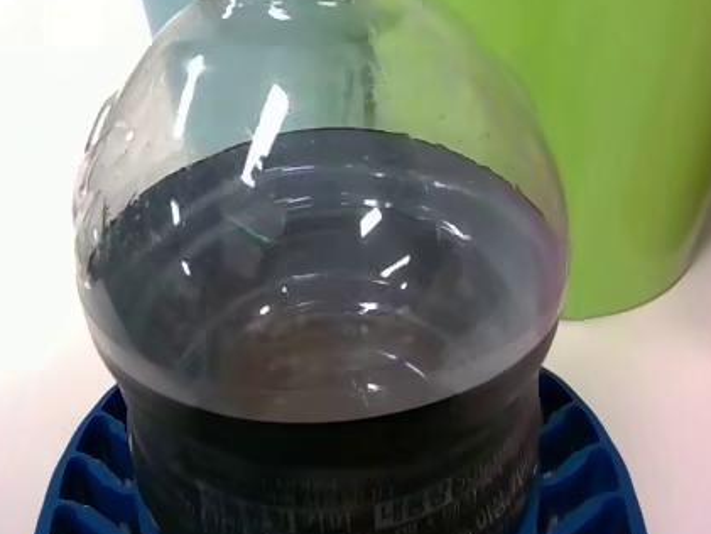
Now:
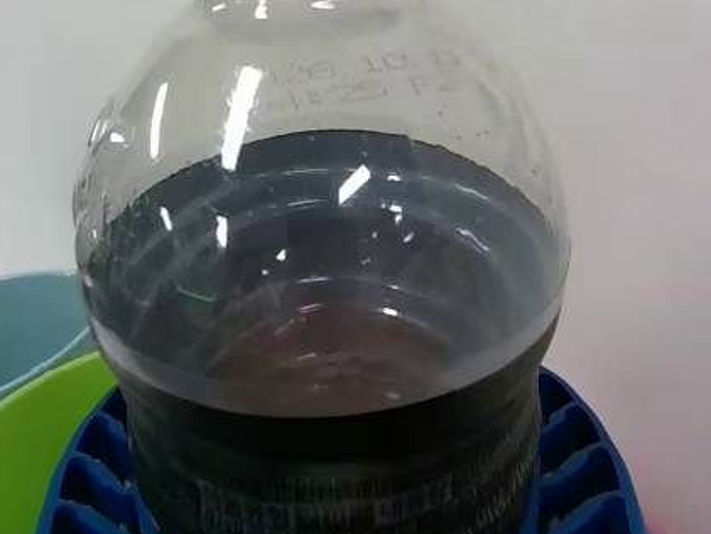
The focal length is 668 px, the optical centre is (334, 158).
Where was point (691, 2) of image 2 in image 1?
out of view
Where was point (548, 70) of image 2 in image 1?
out of view
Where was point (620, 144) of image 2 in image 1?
out of view
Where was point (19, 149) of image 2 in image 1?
out of view
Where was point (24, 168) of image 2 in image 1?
out of view
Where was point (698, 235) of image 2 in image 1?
out of view
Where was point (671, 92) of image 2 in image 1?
out of view
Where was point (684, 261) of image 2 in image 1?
out of view
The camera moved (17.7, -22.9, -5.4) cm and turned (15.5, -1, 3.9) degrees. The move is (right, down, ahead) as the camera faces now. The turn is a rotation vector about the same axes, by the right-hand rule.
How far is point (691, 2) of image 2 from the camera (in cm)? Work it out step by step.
In image 1: out of view, so can't triangulate
Estimated depth ≈ 29.6 cm
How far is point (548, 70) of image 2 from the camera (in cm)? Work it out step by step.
In image 1: out of view, so can't triangulate
Estimated depth ≈ 32.9 cm
